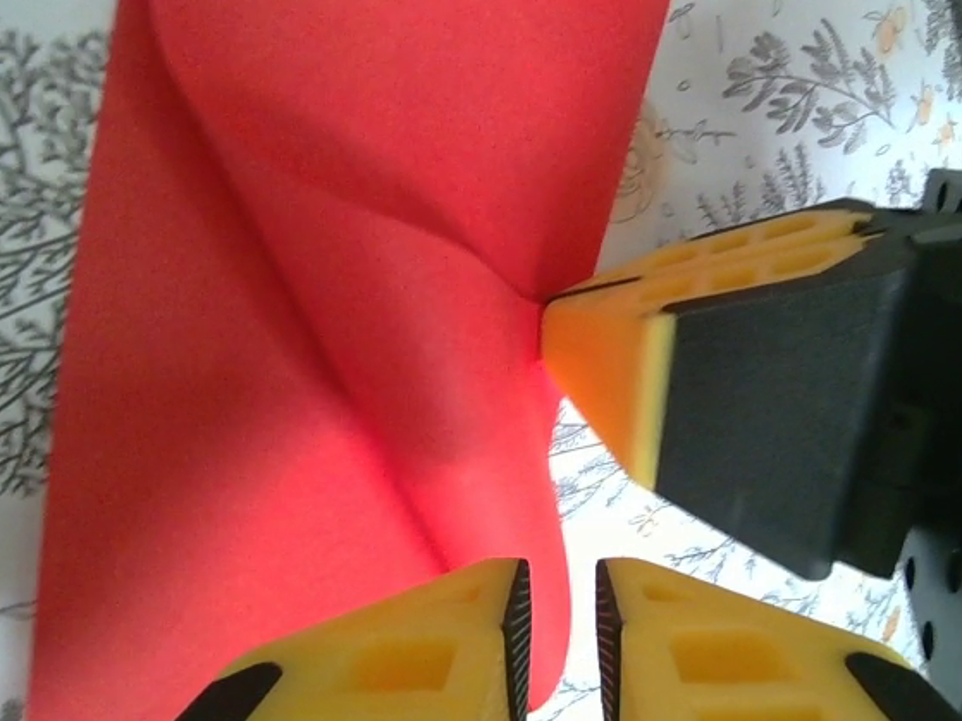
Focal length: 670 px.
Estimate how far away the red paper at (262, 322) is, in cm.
11.8
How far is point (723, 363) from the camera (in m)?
0.108
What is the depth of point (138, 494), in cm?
9.8
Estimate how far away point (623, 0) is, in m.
0.140
